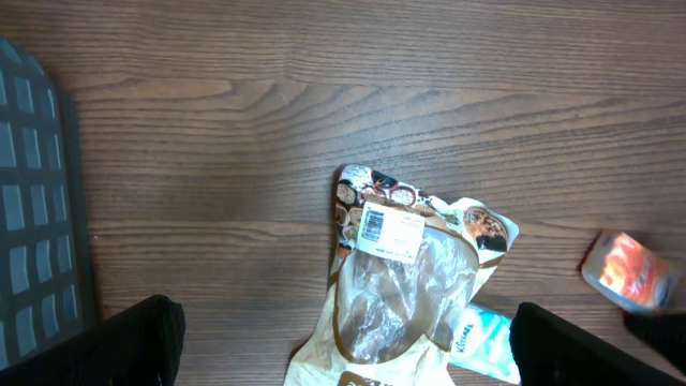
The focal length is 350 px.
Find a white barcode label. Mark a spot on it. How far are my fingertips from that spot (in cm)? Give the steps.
Where the fingertips would meet: at (341, 317), depth ≈ 9.5 cm
White barcode label: at (391, 226), depth ≈ 27.0 cm
Forward = object depth - fingertip depth = 27.0 - 9.5 = 17.5 cm
Right of the fingertips ≈ 3.7 cm
Down from the fingertips ≈ -0.8 cm
Straight-line distance = √(forward² + right² + down²) = √(17.5² + 3.7² + (-0.8)²) = 17.9 cm
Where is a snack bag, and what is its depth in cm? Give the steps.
Location: (632, 277)
Edge pixels: (613, 300), (646, 249)
Apparent size = √((646 - 613)² + (300 - 249)²) = 61 px
Actual size ≈ 5.6 cm
Distance from the camera = focal length × actual size / apparent size = 350 × 5.6 / 61 = 32.1 cm
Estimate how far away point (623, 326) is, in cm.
34.6
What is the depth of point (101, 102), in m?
0.290
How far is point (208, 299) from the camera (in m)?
0.305
